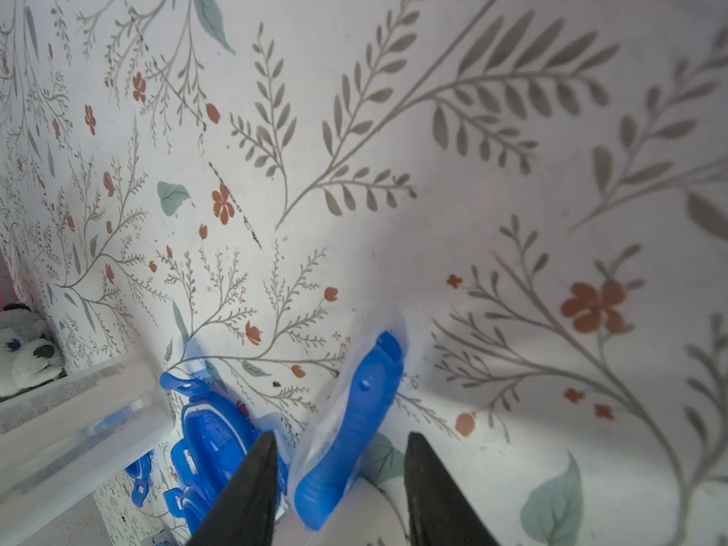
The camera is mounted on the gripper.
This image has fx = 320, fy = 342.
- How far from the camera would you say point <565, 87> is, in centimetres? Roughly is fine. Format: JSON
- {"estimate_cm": 7}
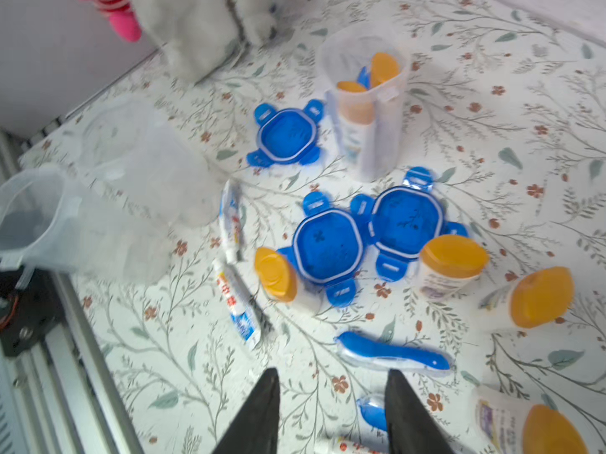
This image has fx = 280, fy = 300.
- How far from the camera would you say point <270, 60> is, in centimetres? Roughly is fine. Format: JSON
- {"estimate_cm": 47}
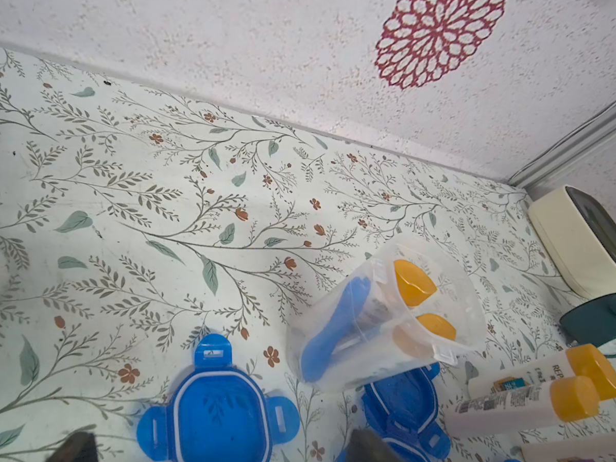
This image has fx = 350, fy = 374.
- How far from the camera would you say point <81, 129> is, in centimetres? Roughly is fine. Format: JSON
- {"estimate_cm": 32}
